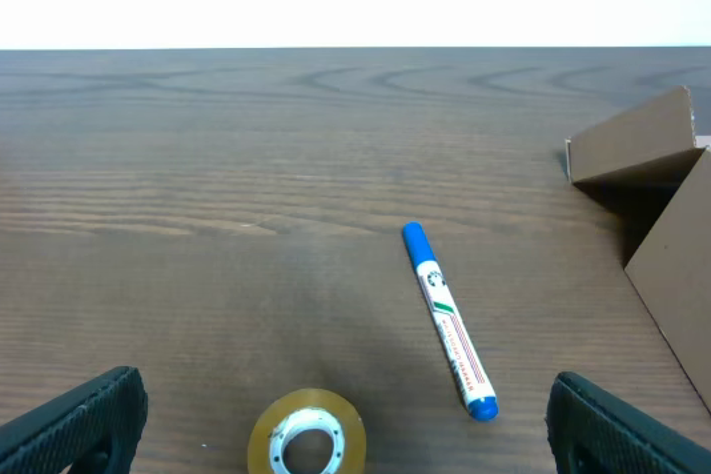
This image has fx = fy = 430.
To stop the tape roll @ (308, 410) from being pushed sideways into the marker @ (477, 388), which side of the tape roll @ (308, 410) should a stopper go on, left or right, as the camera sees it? right
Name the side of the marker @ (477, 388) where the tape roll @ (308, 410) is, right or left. left
